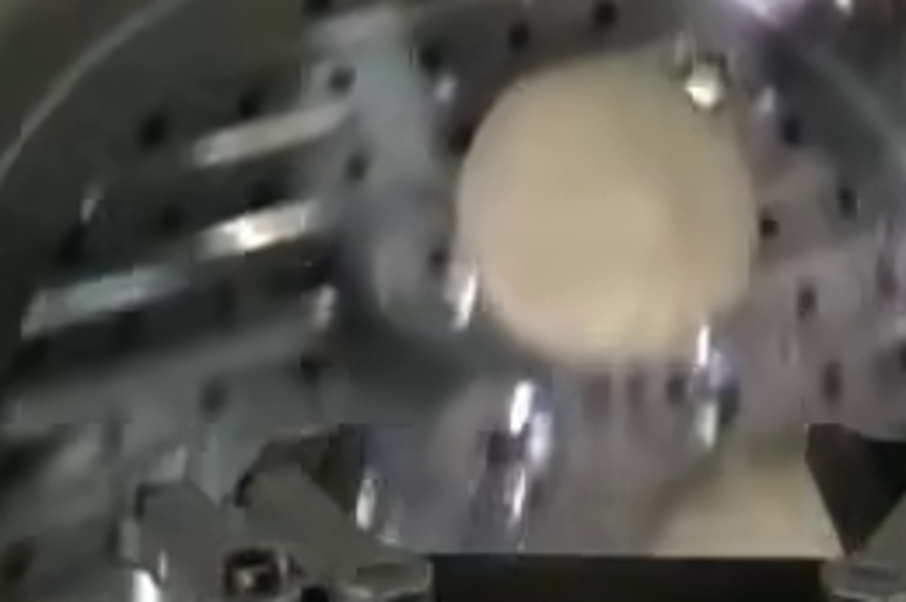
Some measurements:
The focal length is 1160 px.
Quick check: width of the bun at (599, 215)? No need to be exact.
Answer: approximately 7 centimetres
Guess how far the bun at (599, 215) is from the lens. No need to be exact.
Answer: approximately 27 centimetres
